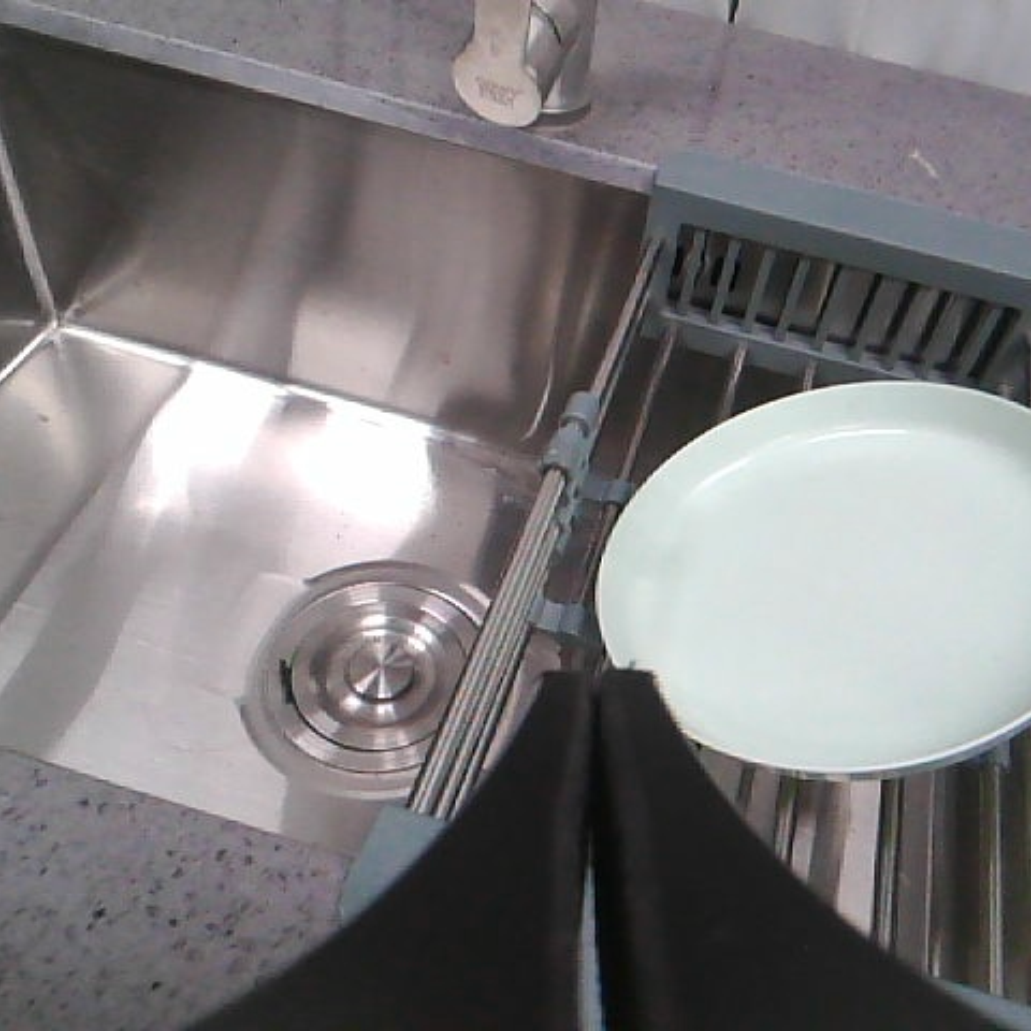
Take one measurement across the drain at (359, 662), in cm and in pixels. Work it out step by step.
True size ~ 12.5 cm
Edges: (309, 778), (403, 564)
Size in pixels = sqrt((403 - 309)**2 + (778 - 564)**2) = 234 px
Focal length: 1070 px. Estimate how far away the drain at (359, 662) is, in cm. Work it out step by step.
Depth = focal length * true size / size in pixels = 1070 * 12.5 / 234 = 57.2 cm
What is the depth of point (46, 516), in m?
0.572
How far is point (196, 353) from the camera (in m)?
0.652
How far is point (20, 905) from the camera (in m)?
0.244
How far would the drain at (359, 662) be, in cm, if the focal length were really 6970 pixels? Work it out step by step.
Depth = focal length * true size / size in pixels = 6970 * 12.5 / 234 = 372.3 cm
